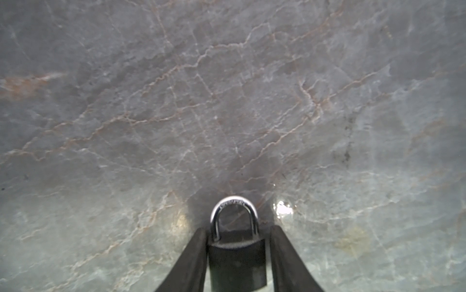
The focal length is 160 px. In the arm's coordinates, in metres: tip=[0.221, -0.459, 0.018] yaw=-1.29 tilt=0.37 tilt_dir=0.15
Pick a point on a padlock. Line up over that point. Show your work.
Padlock: at (237, 247)
Going straight down, the gripper lands at: (234, 238)
Offset right in the image ≈ 0.001 m
Offset up in the image ≈ 0.002 m
Image right, in the arm's axes = (cos(yaw), sin(yaw)) = (cos(-1.29), sin(-1.29)) = (0.277, -0.961)
Image up, in the arm's axes = (-sin(yaw), cos(yaw)) = (0.961, 0.277)
Move = offset right × image right + offset up × image up = 0.001 × (0.277, -0.961) + 0.002 × (0.961, 0.277) = (0.002, 0.000) m
Goal = tip + move = (0.221, -0.459) + (0.002, 0.000) = (0.223, -0.459) m
Length of the move = √(0.002² + 0.000²) = 0.002 m
Already lined up (within 0.02 m)? 0.002 < 0.02, so yes
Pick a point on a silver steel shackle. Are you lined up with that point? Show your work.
Silver steel shackle: at (233, 200)
Going straight down, the gripper lands at: (234, 238)
Offset right in the image ≈ 0.000 m
Offset up in the image ≈ 0.020 m
Image right, in the arm's axes = (cos(yaw), sin(yaw)) = (cos(-1.29), sin(-1.29)) = (0.277, -0.961)
Image up, in the arm's axes = (-sin(yaw), cos(yaw)) = (0.961, 0.277)
Move = offset right × image right + offset up × image up = 0.000 × (0.277, -0.961) + 0.020 × (0.961, 0.277) = (0.019, 0.006) m
Goal = tip + move = (0.221, -0.459) + (0.019, 0.006) = (0.240, -0.453) m
Length of the move = √(0.019² + 0.006²) = 0.01992 m
Lined up (within 0.02 m)? 0.01992 < 0.02, so yes
